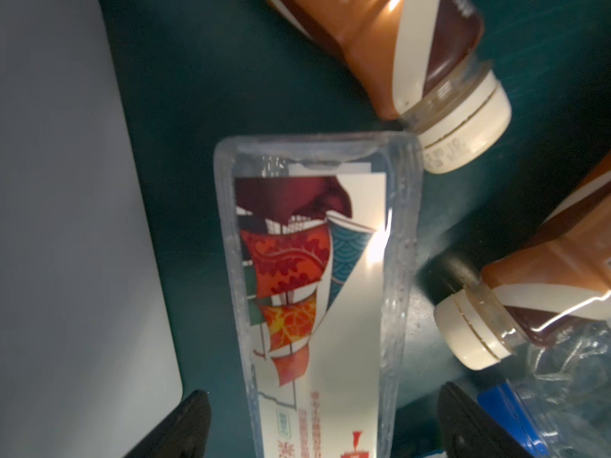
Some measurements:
Q1. Range to the spot @ <314, 277>?
A1. About 2.9 inches from the camera.

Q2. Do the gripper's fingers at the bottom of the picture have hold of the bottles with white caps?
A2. No, they aren't holding them

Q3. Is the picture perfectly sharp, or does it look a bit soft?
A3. A bit soft

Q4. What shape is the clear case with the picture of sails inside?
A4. A long rectangle with rounded corners

Q5. Give the depth of the surface at <541, 388> relative to the camera.
A5. The surface at <541, 388> sits about 5.4 inches away.

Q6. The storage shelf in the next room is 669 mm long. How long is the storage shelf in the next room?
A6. The storage shelf in the next room is 669 mm long.

